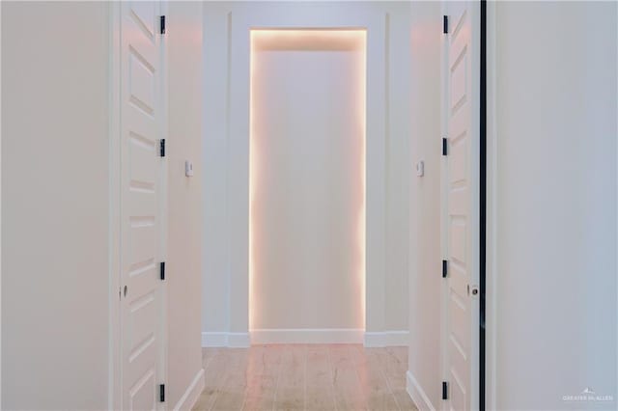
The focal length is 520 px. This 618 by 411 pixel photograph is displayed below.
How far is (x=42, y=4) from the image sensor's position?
1258mm

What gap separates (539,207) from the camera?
1429 mm

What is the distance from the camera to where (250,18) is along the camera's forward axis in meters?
4.20

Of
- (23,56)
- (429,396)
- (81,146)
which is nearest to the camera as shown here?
(23,56)

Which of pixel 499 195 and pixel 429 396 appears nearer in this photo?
pixel 499 195

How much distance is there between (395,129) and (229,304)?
1.96 m

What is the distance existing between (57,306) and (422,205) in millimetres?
1944

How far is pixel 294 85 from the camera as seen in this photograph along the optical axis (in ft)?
14.3

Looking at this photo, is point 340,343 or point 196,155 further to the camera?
point 340,343

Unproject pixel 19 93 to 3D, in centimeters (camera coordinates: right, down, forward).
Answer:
(-65, -25, 116)

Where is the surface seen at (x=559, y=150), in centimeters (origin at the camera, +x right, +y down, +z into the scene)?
(64, -14, 133)

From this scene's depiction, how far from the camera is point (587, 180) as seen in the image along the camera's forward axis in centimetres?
121

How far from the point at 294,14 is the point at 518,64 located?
299 cm

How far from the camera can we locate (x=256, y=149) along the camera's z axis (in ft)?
14.2

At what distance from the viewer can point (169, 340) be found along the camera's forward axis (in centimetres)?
241

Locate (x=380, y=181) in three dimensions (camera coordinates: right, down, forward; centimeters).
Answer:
(58, -19, 421)

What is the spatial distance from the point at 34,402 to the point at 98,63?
0.99 meters

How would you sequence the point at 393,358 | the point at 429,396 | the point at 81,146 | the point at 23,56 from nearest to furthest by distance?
1. the point at 23,56
2. the point at 81,146
3. the point at 429,396
4. the point at 393,358

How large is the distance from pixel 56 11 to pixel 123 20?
1.66 feet

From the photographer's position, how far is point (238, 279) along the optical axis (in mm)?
4172

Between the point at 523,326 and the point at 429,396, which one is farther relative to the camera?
the point at 429,396

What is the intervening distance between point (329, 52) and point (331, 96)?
375 mm

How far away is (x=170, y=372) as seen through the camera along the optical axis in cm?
243
